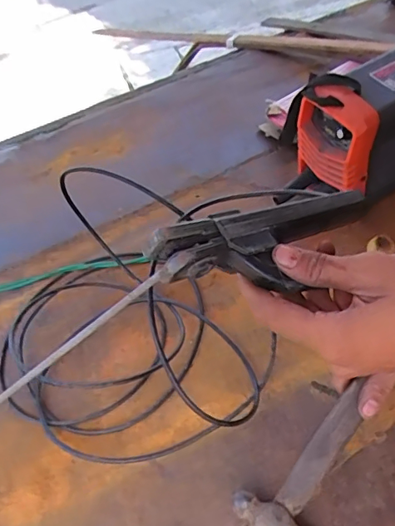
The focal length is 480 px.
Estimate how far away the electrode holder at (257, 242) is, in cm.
30.5
